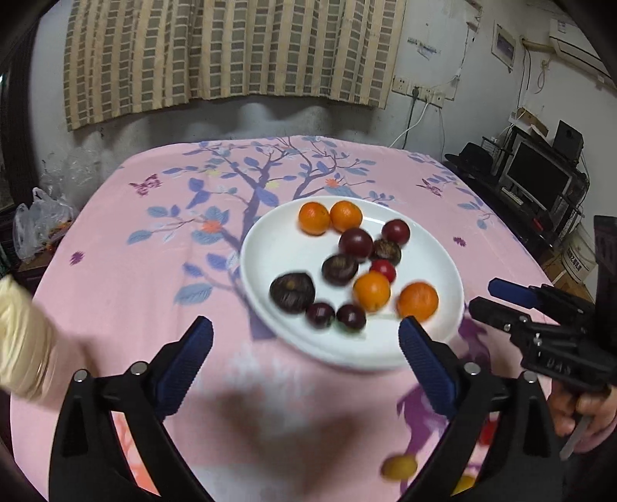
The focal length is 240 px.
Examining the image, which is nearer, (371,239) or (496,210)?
(371,239)

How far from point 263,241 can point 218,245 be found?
61mm

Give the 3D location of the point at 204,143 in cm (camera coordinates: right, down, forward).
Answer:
(-25.2, -27.8, 51.2)

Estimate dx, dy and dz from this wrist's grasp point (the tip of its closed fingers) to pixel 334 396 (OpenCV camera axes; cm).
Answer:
(2.5, 8.5, 4.2)

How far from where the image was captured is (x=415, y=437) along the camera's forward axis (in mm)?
146

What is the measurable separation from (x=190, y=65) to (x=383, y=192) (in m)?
0.784

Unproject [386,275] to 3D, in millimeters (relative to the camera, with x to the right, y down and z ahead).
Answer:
(86, 22, 243)

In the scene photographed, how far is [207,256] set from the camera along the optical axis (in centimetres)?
26.9

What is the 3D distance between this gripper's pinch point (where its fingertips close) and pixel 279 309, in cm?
8.6

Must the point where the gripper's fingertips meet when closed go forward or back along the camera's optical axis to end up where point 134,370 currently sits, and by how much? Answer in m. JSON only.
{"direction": "back", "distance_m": 0.069}

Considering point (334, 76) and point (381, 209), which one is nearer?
point (381, 209)

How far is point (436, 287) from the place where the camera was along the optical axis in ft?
0.858

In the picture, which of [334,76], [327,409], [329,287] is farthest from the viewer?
[334,76]

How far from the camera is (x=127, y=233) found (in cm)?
26.9

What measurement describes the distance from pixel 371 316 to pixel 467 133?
1.442m

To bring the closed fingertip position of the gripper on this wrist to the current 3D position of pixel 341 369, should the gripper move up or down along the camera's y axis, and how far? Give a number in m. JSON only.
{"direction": "down", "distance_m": 0.066}

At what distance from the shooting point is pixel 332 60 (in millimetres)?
677

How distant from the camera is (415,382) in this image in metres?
0.183

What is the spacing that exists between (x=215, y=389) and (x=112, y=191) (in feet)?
1.344

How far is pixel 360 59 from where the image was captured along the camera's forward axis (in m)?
0.661

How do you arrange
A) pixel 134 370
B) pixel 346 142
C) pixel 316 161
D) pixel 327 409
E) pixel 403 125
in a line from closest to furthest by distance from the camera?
pixel 134 370
pixel 327 409
pixel 316 161
pixel 346 142
pixel 403 125

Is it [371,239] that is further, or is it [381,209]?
[381,209]

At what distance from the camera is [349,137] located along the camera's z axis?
1.019 meters

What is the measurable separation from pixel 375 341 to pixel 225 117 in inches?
38.77

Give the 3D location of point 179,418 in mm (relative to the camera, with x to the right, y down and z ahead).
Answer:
(-102, 133, 137)

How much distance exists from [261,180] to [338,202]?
0.526ft

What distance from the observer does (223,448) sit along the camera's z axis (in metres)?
0.129
